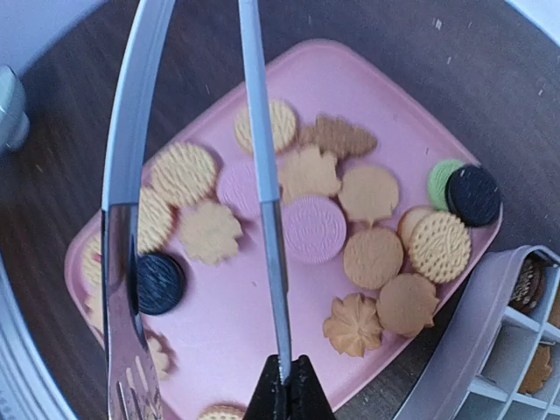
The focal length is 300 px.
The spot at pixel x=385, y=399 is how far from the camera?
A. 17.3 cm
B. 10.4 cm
A. 17.3 cm
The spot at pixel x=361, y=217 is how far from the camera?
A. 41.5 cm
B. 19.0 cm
B. 19.0 cm
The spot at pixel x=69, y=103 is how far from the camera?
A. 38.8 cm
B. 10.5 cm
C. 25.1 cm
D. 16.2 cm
C. 25.1 cm
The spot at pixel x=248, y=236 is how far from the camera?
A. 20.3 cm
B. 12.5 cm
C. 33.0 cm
A. 20.3 cm
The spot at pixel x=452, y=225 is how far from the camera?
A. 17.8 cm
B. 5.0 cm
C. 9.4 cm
A. 17.8 cm
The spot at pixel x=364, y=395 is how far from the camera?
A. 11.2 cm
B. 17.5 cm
B. 17.5 cm
